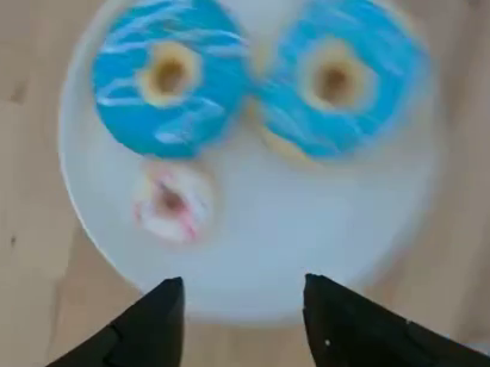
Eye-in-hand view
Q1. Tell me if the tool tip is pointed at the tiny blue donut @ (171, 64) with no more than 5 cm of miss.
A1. No.

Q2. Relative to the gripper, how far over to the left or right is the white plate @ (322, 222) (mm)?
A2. For the white plate @ (322, 222): 55 mm to the right.

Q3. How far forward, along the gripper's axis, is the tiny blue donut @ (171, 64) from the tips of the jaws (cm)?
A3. Approx. 10.0 cm.

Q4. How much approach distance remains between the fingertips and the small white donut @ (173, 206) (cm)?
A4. 9.4 cm or so.

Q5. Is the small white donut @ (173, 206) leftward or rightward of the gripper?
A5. Left, no doubt.

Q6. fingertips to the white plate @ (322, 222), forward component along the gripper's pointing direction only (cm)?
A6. 10.6 cm from the fingertips.

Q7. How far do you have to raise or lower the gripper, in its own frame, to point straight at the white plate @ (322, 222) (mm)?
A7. For the arm to point straight at the white plate @ (322, 222), its up/down shift in gripper coordinates is 20 mm down.

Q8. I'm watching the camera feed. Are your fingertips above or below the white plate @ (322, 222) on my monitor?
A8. In the shot, the fingertips are below the white plate @ (322, 222).

